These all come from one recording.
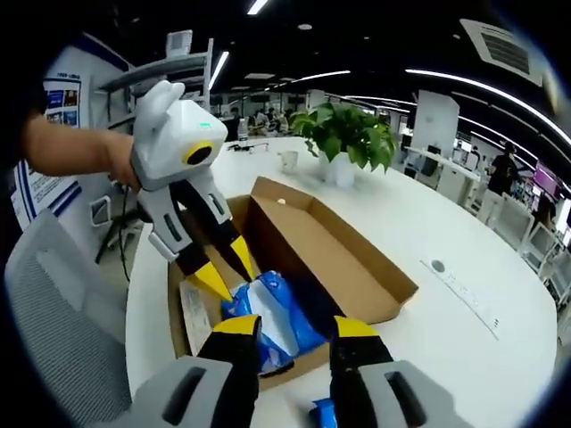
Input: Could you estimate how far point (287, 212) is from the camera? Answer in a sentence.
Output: From the viewpoint of this photo, point (287, 212) is 36.0 cm away.
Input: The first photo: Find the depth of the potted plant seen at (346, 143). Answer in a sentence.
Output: From where the picture was taken, the potted plant seen at (346, 143) is about 51.5 cm away.
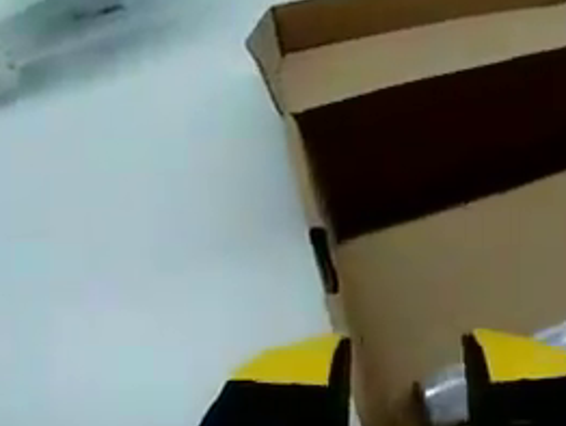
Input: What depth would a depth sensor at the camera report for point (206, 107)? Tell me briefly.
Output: Point (206, 107) sits 35.5 cm from the camera.
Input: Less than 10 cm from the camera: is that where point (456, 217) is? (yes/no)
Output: no
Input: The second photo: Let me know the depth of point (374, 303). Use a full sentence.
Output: The distance between the camera and point (374, 303) comes out to 24.3 cm.
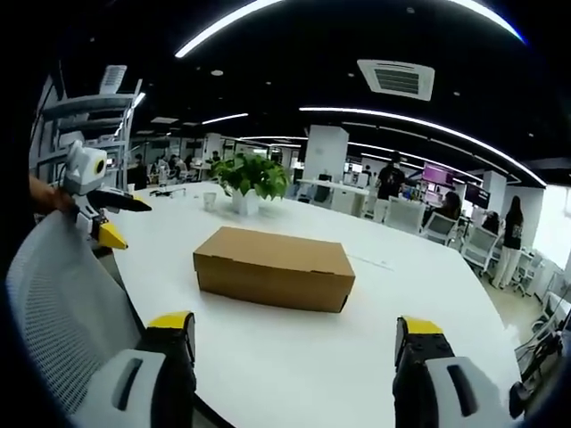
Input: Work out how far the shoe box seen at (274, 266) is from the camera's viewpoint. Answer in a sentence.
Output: The distance from the camera to the shoe box seen at (274, 266) is 31.1 cm.
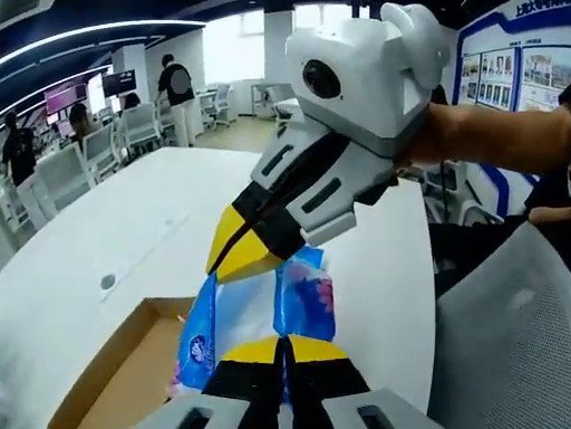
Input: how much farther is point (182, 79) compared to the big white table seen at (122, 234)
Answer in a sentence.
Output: The depth of point (182, 79) minus the depth of the big white table seen at (122, 234) comes out to 228.6 cm.
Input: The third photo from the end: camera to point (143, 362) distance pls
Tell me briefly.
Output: The distance from the camera to point (143, 362) is 26.3 cm.
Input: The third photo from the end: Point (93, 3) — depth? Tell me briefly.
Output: Measured from the camera, point (93, 3) is 47.4 cm away.
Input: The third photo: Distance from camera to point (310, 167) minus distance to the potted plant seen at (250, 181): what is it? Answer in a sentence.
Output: Compared with the potted plant seen at (250, 181), point (310, 167) is farther from the lens by 491.0 cm.
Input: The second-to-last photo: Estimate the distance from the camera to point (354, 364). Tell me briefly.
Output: Point (354, 364) has a depth from the camera of 22.4 cm.
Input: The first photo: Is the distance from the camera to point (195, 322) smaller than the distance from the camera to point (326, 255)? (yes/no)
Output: yes
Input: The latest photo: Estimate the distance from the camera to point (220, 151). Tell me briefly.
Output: The range from the camera to point (220, 151) is 94.3 cm.
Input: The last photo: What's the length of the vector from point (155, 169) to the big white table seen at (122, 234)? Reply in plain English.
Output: Straight-line distance, point (155, 169) to the big white table seen at (122, 234): 42.2 cm.
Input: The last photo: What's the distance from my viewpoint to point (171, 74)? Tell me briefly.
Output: Looking through the camera, point (171, 74) is about 258.7 cm away.
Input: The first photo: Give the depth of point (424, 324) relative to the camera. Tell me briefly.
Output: From the lens, point (424, 324) is about 21.9 cm away.
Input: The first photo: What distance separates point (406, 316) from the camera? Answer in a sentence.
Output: Seen from the camera, point (406, 316) lies at a depth of 23.5 cm.
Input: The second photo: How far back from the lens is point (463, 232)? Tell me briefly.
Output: The picture puts point (463, 232) at a depth of 24.9 cm.
